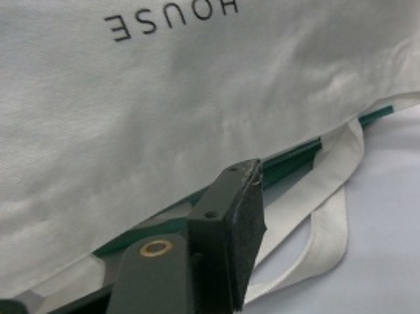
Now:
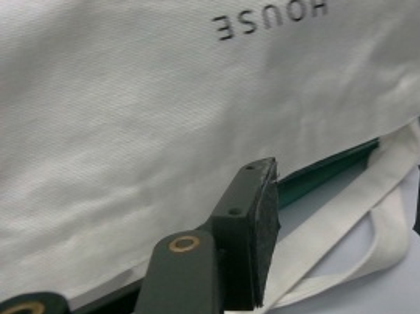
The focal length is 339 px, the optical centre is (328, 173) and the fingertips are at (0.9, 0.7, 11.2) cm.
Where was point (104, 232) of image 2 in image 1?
out of view
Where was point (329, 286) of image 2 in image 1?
[258, 295]
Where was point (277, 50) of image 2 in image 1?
[185, 51]
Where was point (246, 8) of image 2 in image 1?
[144, 7]
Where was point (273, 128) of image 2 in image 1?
[189, 132]
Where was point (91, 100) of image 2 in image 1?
out of view
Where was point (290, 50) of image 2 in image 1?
[200, 50]
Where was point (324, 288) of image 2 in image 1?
[254, 297]
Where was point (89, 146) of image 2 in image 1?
out of view
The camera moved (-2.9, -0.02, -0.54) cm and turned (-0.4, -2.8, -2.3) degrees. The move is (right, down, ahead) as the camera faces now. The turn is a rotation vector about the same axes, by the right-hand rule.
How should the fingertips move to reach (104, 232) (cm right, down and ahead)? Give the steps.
Same point in image 1: out of view, so can't triangulate
Depth ≈ 13.5 cm
Right of the camera = (x - centre x) × depth / focal length = (104 - 328) × 13.5 / 339 = -8.9 cm
Down from the camera = (y - centre y) × depth / focal length = (232 - 173) × 13.5 / 339 = 2.3 cm
From the fingertips = (right, down, depth) - fingertips = (-8.9, 2.3, 13.5) - (0.9, 0.7, 11.2) = (-9.8, 1.6, 2.3) cm
Would the fingertips close on that exact spot? no
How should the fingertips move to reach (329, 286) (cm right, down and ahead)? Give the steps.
Same point in image 1: (258, 295)
Lens distortion: small
Without the rotation = (258, 295) rotated by (0.4, 2.8, 2.3) degrees = (271, 289)
Disparity in x = 271 - 329 = -58 px
Pixels from centre = 271 - 328 = -57 px
Depth = (focal length × move right - pixels from centre × move ahead) / disparity = (339 × (-2.9) - (-57) × (-0.54)) / (-58) = (-983.1 - 30.78) / (-58) = -1013.88 / (-58) = 17.5 cm
Right of the camera = (x - centre x) × depth / focal length = (329 - 328) × 17.5 / 339 = 0.1 cm
Down from the camera = (y - centre y) × depth / focal length = (286 - 173) × 17.5 / 339 = 5.8 cm
From the fingertips = (right, down, depth) - fingertips = (0.1, 5.8, 17.5) - (0.9, 0.7, 11.2) = (-0.8, 5.1, 6.3) cm
Would the fingertips close on that exact spot? no
